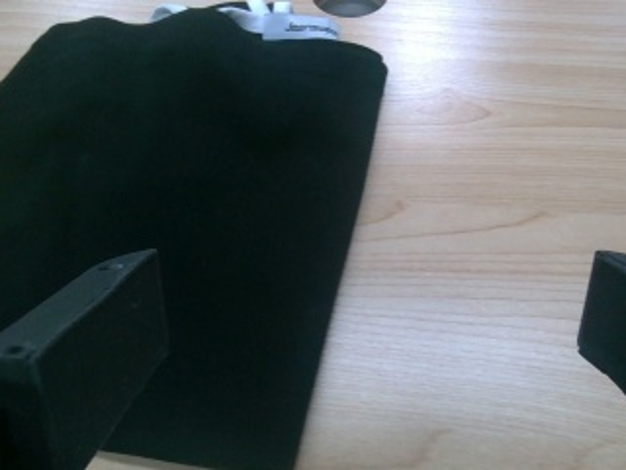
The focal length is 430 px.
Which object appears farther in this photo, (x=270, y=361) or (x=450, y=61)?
(x=450, y=61)

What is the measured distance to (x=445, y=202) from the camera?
0.644 feet

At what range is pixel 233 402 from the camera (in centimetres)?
15.7

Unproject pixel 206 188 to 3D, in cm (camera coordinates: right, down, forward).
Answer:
(-4.7, -2.1, 19.3)

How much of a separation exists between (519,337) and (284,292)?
0.313 feet

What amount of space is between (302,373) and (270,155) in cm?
9.9

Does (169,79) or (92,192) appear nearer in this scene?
(92,192)

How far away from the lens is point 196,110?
0.685 ft

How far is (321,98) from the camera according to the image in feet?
0.704

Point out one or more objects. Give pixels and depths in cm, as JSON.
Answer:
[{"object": "garment", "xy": [165, 214], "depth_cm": 18.8}]

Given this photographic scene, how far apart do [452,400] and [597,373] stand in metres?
0.057

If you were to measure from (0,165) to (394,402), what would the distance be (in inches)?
8.02

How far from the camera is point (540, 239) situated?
0.184 metres

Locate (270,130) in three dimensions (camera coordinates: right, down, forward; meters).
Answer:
(-0.020, -0.050, 0.206)

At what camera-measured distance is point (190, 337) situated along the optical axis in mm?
167

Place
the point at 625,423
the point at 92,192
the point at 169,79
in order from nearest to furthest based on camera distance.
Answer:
the point at 625,423
the point at 92,192
the point at 169,79

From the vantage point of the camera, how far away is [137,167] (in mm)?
198

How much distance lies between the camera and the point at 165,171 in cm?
19.7
